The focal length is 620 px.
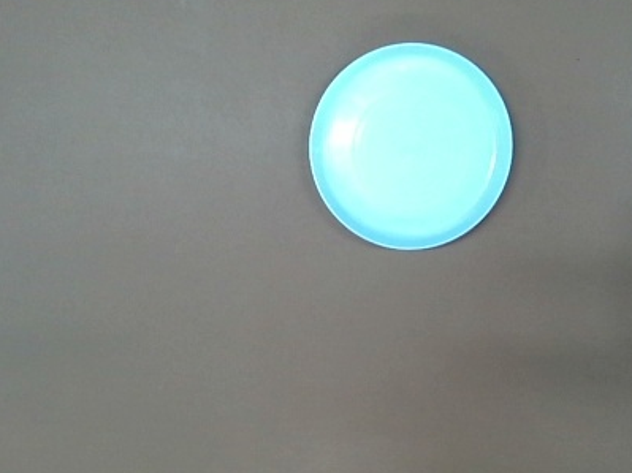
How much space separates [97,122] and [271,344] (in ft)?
0.901

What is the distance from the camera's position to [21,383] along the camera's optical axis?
672 millimetres

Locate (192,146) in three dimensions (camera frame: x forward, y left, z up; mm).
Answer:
(617, 117, 86)

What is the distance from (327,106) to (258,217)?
0.125m

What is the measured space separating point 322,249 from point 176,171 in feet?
0.527

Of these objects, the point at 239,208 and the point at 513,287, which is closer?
the point at 513,287

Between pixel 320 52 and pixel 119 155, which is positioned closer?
pixel 320 52

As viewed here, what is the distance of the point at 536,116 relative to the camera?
0.558m

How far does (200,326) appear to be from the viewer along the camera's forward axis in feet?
2.073

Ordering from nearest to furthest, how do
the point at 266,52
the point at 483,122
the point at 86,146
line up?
the point at 483,122 < the point at 266,52 < the point at 86,146

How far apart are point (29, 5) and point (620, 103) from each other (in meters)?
0.562

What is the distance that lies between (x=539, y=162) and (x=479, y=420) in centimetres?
25.9

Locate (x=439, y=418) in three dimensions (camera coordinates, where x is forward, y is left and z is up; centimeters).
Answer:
(59.7, -12.4, -18.3)

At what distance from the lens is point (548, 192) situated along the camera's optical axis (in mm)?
561

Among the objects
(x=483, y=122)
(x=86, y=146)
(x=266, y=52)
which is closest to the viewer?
(x=483, y=122)

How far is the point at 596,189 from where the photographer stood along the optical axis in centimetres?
55.3

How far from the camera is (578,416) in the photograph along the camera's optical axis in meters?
0.573

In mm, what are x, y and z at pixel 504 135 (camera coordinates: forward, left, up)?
(550, -171, 92)

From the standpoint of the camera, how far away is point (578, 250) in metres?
0.560

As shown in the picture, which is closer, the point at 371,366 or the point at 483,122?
the point at 483,122

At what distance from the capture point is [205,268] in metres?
0.625

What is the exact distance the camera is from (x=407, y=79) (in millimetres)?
568

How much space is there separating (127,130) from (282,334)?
9.81 inches
